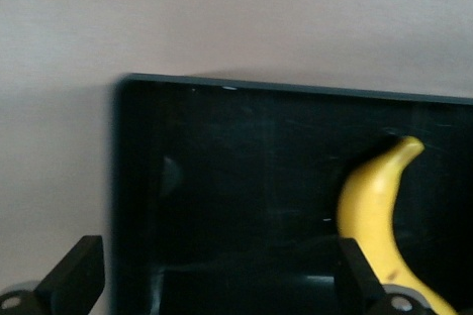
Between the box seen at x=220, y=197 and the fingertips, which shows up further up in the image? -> In the image, the box seen at x=220, y=197 appears further up.
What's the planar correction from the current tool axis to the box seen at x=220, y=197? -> Aligning the claw with the box seen at x=220, y=197 in the gripper's own frame takes 0.4 inches to the left and 1.0 inches down.
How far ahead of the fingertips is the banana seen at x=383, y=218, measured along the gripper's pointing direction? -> That'd be 5.3 inches.
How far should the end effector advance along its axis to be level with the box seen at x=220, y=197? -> The box seen at x=220, y=197: 6.6 inches.
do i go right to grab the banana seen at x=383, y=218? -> yes
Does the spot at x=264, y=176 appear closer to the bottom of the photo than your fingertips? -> No.
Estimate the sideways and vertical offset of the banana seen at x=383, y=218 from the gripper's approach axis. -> Move 4.7 inches to the right and 1.3 inches down.
